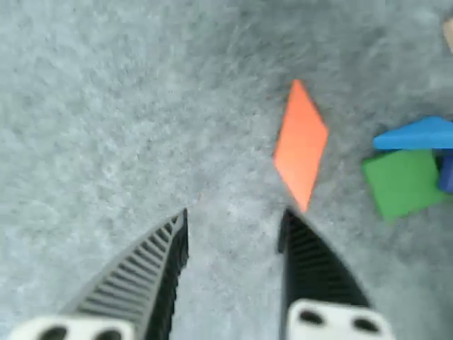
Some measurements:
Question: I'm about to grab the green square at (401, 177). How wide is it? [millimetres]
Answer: 35 mm

